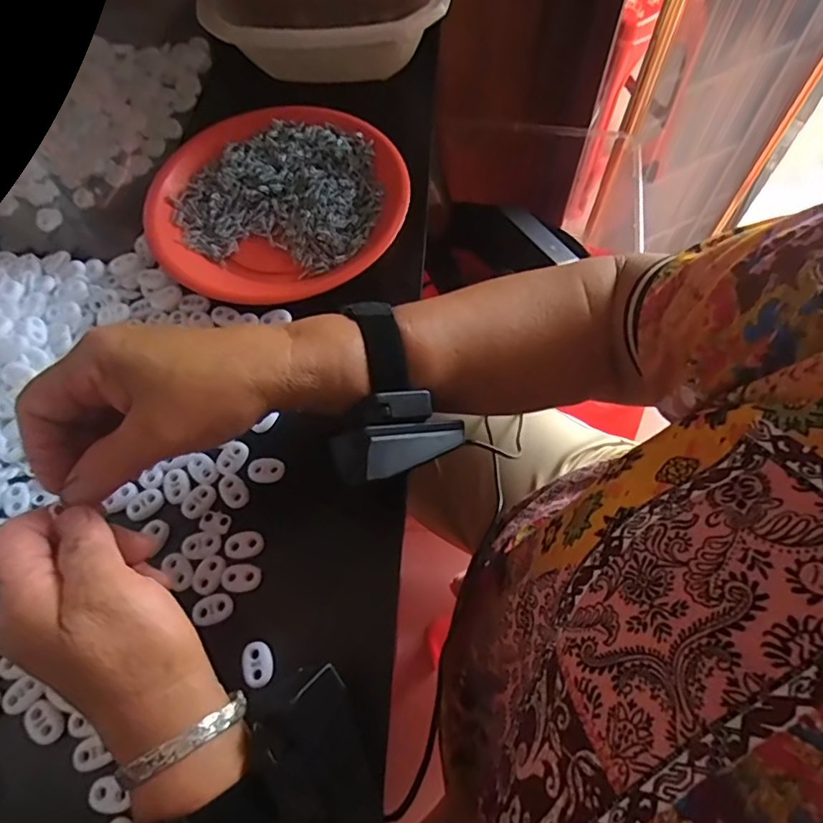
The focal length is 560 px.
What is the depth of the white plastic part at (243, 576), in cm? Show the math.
Edges: (221, 578), (261, 578)
Physical span: about 2.3 cm
Span in the image = 261 - 221 = 40 px
Depth = focal length * physical span / span in the image = 560 * 2.3 / 40 = 32.2 cm
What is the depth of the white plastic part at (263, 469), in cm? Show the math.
Edges: (246, 471), (285, 471)
Physical span: about 2.4 cm
Span in the image = 285 - 246 = 39 px
Depth = focal length * physical span / span in the image = 560 * 2.4 / 39 = 34.5 cm
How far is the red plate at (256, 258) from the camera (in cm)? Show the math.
Edges: (143, 203), (411, 201)
Physical span: about 20.7 cm
Span in the image = sqrt((411 - 143)^2 + (203 - 201)^2) = 268 px
Depth = focal length * physical span / span in the image = 560 * 20.7 / 268 = 43.3 cm
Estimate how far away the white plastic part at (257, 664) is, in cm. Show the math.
Edges: (257, 640), (257, 689)
Physical span: about 2.6 cm
Span in the image = 689 - 640 = 49 px
Depth = focal length * physical span / span in the image = 560 * 2.6 / 49 = 29.7 cm
